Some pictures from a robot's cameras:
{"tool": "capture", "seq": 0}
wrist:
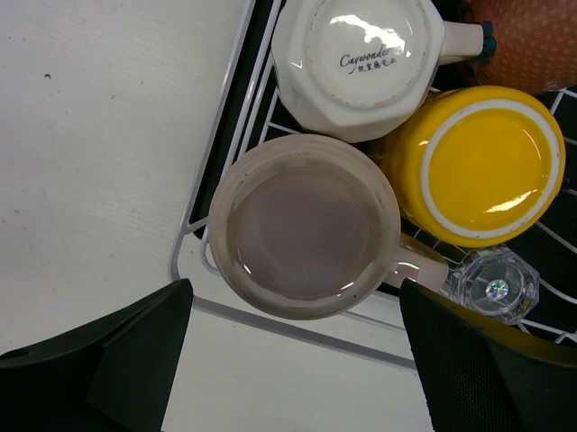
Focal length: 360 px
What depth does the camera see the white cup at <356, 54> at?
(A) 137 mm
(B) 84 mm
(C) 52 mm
(A) 137 mm
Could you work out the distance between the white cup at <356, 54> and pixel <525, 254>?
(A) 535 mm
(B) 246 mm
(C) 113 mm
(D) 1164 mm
(B) 246 mm
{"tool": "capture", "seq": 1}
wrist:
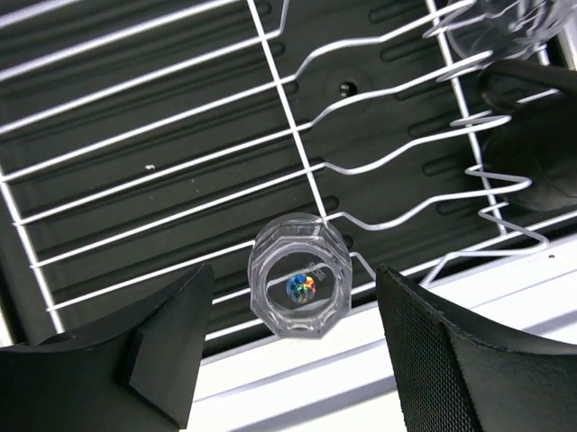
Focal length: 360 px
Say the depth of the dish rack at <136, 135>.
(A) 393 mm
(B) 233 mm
(B) 233 mm
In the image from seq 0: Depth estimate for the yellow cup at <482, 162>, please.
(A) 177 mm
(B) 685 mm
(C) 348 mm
(A) 177 mm
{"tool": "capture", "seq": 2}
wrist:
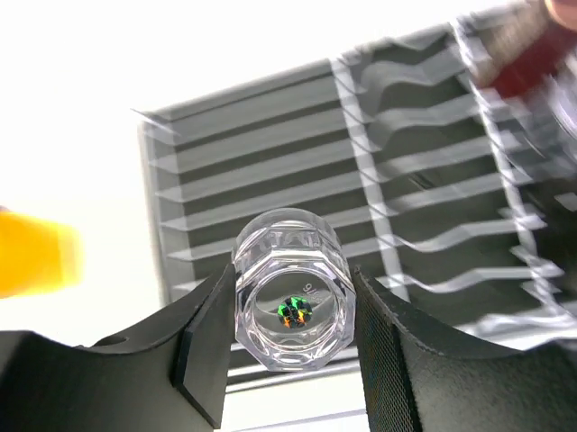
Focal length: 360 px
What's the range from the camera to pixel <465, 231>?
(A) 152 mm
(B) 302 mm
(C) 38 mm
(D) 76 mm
(B) 302 mm
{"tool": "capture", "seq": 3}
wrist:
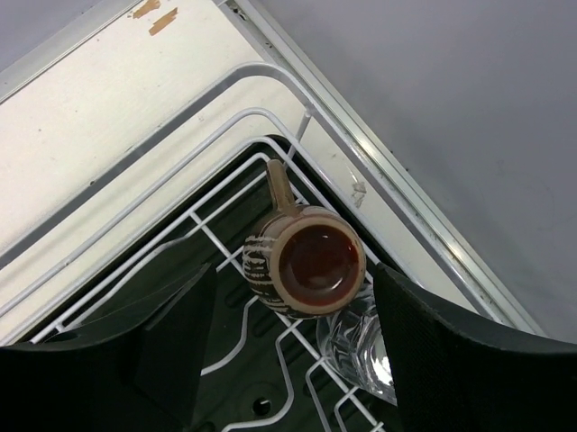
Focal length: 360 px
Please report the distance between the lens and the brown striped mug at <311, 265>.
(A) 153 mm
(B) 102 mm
(A) 153 mm
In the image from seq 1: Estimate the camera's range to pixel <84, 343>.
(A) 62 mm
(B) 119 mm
(A) 62 mm
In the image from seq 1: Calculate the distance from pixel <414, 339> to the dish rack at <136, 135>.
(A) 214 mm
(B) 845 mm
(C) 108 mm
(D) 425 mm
(A) 214 mm
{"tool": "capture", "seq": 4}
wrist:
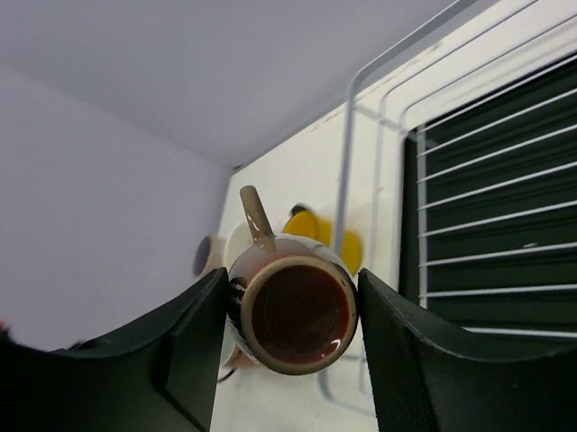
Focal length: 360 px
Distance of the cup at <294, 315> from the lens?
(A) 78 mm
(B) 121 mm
(B) 121 mm
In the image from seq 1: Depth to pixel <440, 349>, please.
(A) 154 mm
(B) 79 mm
(B) 79 mm
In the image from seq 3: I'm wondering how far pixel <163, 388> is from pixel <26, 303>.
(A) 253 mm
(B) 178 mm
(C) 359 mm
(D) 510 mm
(A) 253 mm
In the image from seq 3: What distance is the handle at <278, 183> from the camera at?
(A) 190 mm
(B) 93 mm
(A) 190 mm
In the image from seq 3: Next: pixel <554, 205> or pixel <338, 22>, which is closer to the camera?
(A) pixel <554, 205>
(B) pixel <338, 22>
(A) pixel <554, 205>
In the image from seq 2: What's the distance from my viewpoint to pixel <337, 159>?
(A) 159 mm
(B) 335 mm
(B) 335 mm
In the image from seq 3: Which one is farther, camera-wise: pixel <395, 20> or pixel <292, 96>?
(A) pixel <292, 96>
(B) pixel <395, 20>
(A) pixel <292, 96>
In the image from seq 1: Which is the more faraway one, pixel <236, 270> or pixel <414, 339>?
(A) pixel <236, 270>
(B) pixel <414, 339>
(A) pixel <236, 270>
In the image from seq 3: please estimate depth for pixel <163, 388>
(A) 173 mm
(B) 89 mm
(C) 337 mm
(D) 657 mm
(B) 89 mm
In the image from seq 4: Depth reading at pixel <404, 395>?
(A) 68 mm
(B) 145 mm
(A) 68 mm
